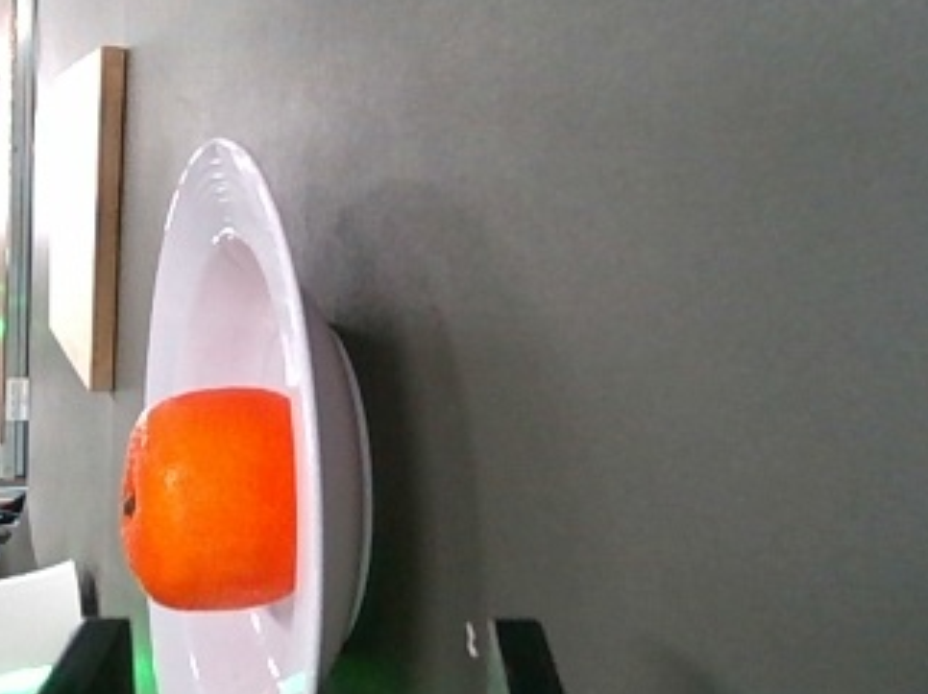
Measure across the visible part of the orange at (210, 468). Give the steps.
Physical span ≈ 6.2 cm
Edges: (210, 390), (210, 609)
Apparent span = 609 − 390 = 219 px
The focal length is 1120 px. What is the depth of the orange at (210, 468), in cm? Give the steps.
Distance from the camera = focal length × physical span ÷ apparent span = 1120 × 6.2 ÷ 219 = 31.7 cm
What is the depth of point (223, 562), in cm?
30.5
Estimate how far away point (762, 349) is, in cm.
17.1
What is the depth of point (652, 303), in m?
0.20
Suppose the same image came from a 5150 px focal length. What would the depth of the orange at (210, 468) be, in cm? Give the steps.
Distance from the camera = focal length × physical span ÷ apparent span = 5150 × 6.2 ÷ 219 = 145.8 cm
